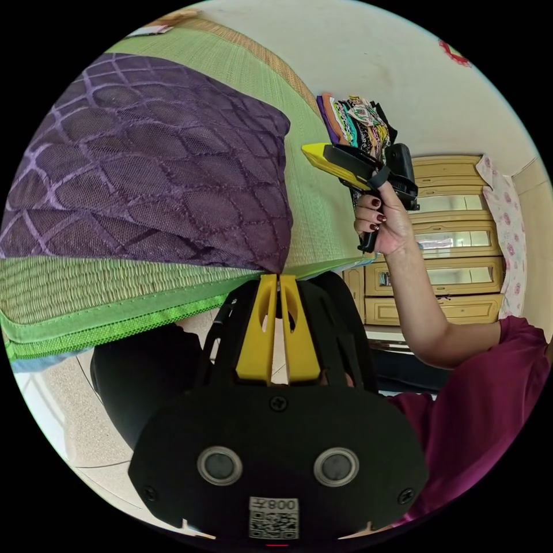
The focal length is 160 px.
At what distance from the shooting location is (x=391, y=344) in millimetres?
1366

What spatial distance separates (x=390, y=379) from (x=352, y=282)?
1.603 m

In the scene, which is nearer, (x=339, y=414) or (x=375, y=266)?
(x=339, y=414)

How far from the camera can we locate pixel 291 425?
41 millimetres

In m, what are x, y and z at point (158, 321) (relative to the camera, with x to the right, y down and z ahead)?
(-0.124, 0.040, 0.137)

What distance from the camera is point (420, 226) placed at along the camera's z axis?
1.559 metres

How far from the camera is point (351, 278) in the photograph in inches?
91.36

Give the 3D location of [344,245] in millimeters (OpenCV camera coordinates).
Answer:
(294, -164, 683)

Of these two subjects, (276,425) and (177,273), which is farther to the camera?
(177,273)

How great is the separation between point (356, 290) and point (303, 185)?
221.8 centimetres

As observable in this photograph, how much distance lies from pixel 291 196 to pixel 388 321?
8.096ft

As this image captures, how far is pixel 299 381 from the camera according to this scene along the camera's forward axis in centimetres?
6.1

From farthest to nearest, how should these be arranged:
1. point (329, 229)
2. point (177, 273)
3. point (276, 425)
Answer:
1. point (329, 229)
2. point (177, 273)
3. point (276, 425)

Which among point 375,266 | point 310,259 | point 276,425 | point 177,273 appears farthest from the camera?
point 375,266

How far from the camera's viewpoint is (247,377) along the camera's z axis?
0.061 meters

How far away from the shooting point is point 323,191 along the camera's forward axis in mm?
541

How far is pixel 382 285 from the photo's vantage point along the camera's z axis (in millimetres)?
1993

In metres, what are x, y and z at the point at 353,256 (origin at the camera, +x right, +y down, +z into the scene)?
(0.395, -0.139, 0.806)

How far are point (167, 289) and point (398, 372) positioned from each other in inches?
58.53

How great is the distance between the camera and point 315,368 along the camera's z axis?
0.209 feet

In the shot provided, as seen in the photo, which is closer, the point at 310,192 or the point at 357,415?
the point at 357,415

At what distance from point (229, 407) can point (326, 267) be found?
479 mm

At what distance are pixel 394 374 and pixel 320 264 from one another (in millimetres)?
1188
